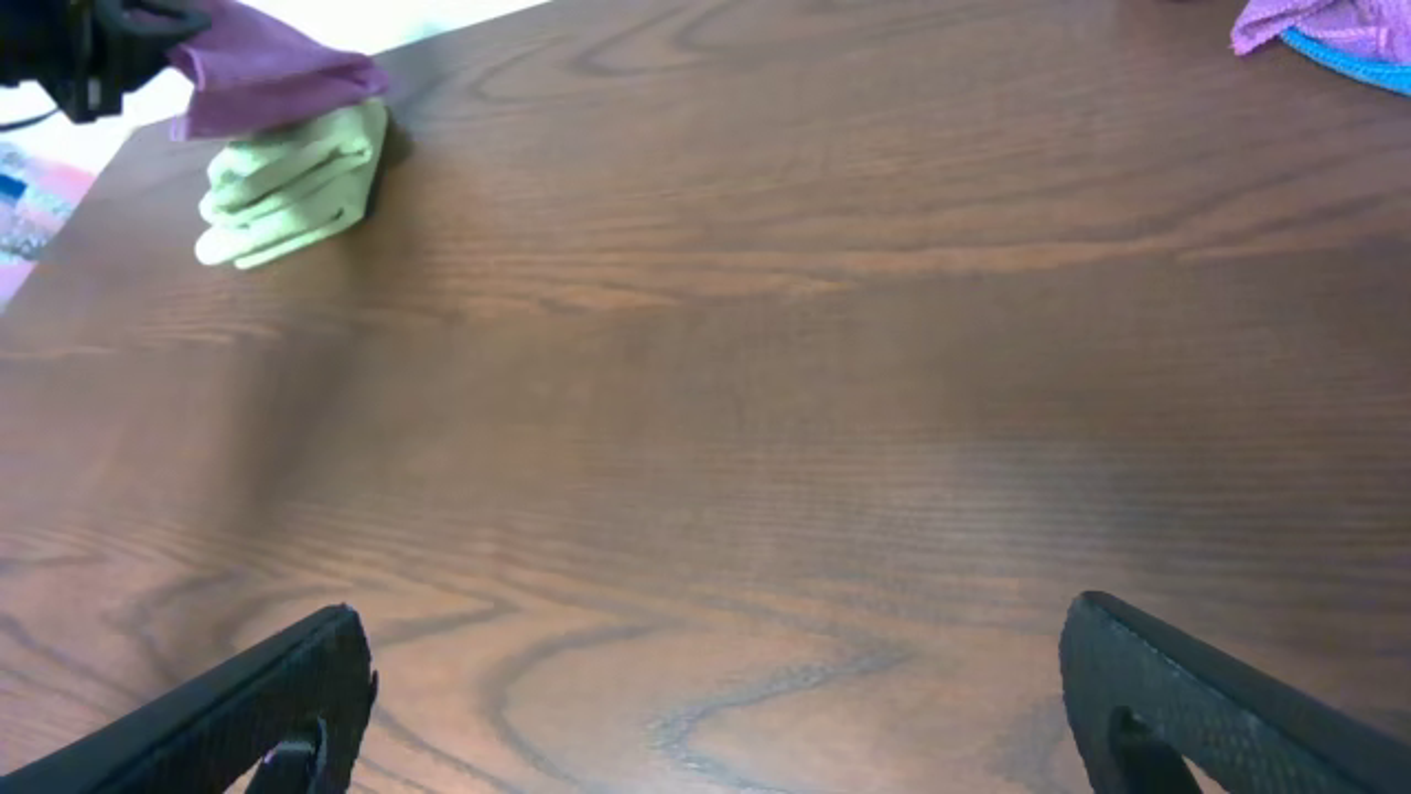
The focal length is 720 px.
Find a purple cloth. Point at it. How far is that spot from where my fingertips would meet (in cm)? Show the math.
Where the fingertips would meet: at (697, 657), depth ~ 9.5 cm
Purple cloth: at (272, 78), depth ~ 52.1 cm
Forward = object depth - fingertip depth = 52.1 - 9.5 = 42.6 cm
Right of the fingertips ~ -31.3 cm
Down from the fingertips ~ -26.7 cm
Straight-line distance = sqrt(forward**2 + right**2 + down**2) = sqrt(42.6**2 + (-31.3)**2 + (-26.7)**2) = 59.2 cm
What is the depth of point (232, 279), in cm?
62.9
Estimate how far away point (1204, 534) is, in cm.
26.4
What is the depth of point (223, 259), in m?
0.606
